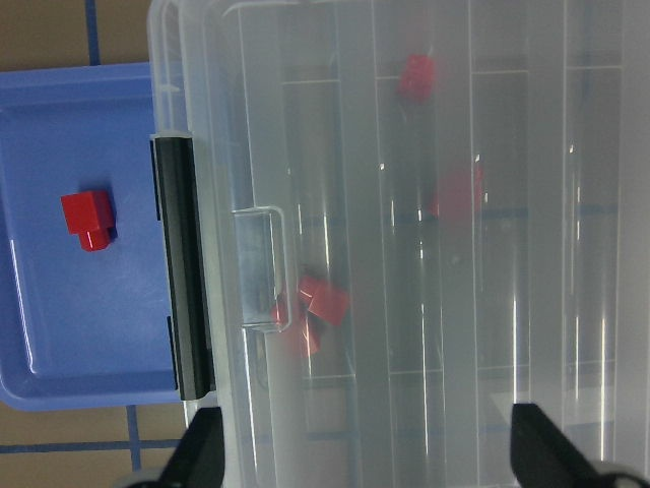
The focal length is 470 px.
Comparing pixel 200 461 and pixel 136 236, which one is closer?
pixel 200 461

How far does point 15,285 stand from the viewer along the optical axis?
47.5 centimetres

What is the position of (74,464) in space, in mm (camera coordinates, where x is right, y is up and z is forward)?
(-274, -236, 508)

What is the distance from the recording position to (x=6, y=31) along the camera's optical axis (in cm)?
44.5

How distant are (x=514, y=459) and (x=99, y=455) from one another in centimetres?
50.1

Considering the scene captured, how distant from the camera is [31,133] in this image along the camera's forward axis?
45.7 centimetres

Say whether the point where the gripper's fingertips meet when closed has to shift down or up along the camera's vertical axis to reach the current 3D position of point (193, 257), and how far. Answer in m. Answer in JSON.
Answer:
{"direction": "up", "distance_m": 0.050}

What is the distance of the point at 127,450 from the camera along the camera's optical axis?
0.506 meters

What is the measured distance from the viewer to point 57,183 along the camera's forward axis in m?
0.464

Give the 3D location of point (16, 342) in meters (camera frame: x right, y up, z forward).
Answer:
(-0.315, -0.097, 0.475)

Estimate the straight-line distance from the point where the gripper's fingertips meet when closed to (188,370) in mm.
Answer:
185

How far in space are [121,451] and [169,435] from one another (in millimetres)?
56

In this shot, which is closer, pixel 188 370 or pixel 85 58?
pixel 188 370

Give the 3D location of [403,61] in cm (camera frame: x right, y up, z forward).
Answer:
(5.0, 12.2, 31.3)

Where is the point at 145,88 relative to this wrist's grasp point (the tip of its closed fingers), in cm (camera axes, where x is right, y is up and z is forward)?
(-18.4, 20.5, 28.3)

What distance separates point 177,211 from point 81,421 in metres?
0.335

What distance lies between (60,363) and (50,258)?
0.110 m

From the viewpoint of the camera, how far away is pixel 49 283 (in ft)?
1.564

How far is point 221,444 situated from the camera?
0.476 feet

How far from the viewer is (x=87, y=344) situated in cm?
48.6

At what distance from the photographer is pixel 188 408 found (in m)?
0.318

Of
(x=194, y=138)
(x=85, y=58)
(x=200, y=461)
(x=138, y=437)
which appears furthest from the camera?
(x=138, y=437)

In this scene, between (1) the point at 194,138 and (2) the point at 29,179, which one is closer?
(1) the point at 194,138

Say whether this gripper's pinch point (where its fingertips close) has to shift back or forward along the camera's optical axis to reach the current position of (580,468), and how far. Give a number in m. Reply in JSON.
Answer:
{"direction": "back", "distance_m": 0.050}

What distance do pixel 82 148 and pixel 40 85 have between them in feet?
0.213

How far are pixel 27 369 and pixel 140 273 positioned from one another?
15.7cm

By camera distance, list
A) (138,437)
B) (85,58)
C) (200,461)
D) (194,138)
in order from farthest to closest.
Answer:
(138,437)
(85,58)
(194,138)
(200,461)
